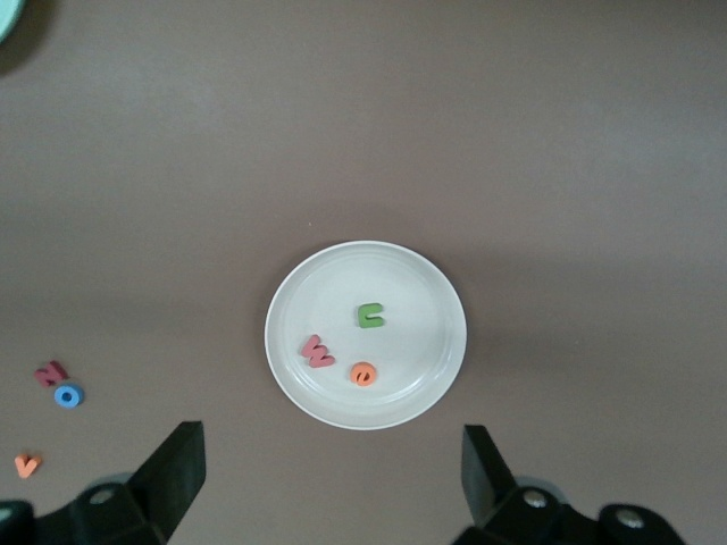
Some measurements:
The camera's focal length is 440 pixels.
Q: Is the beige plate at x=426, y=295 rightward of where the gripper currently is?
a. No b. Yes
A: b
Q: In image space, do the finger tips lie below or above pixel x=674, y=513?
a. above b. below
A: a
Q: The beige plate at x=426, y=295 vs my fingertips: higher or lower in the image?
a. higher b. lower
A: a
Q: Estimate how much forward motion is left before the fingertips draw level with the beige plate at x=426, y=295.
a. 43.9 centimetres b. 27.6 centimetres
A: b
